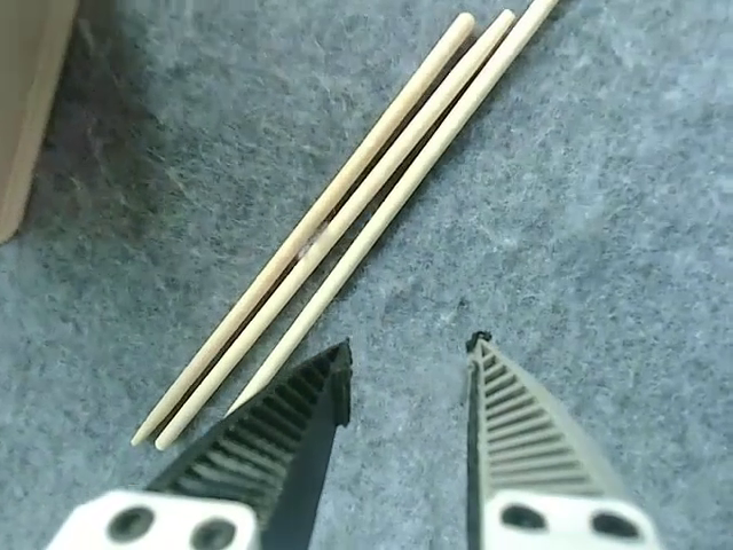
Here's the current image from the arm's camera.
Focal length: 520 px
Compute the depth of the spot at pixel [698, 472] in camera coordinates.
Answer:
Approx. 16.4 cm.
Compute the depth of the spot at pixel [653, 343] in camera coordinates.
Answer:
Approx. 16.0 cm.
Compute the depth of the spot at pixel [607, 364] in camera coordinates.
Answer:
Approx. 16.3 cm.
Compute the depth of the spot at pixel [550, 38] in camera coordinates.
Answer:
Approx. 15.0 cm.
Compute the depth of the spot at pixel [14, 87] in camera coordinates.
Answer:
Approx. 17.2 cm.
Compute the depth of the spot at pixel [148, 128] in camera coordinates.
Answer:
Approx. 18.0 cm.
